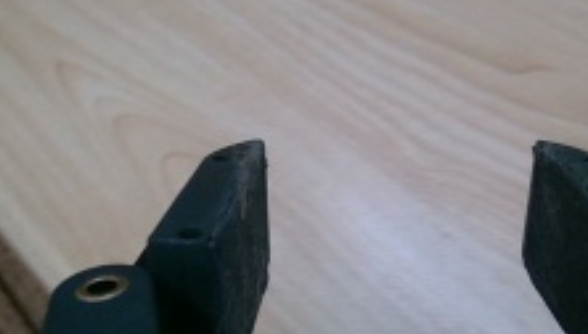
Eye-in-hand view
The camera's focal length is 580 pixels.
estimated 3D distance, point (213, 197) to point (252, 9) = 7.5 inches
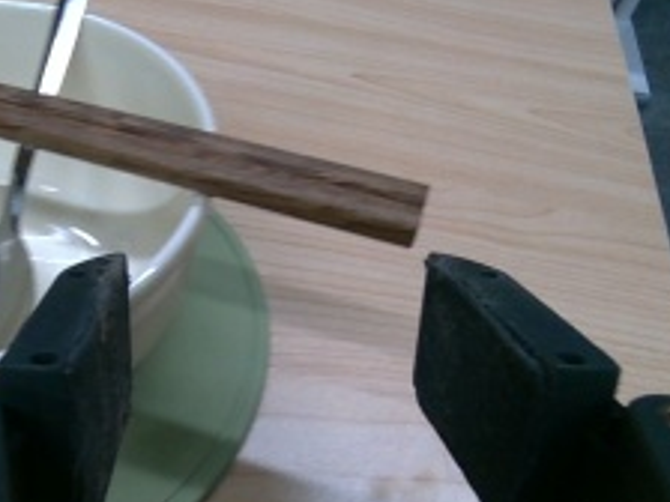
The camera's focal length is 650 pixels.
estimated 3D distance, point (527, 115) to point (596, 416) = 9.2 inches
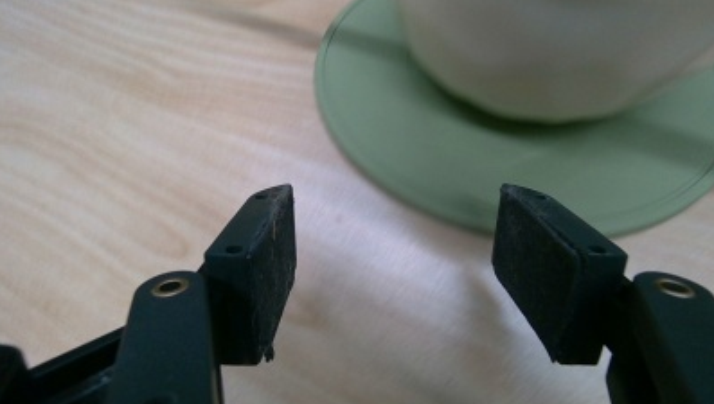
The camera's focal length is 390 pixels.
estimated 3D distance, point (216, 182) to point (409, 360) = 3.4 inches
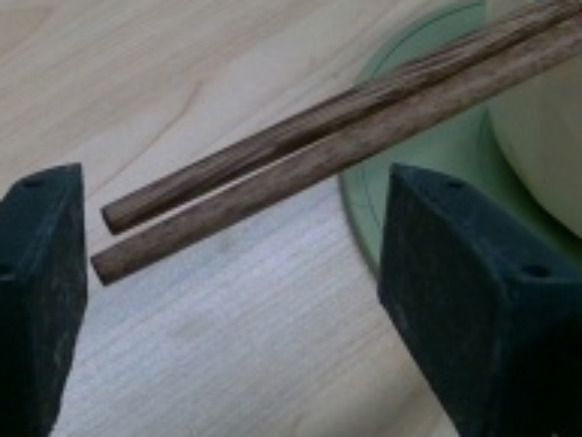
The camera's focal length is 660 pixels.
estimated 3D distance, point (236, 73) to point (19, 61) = 2.8 inches
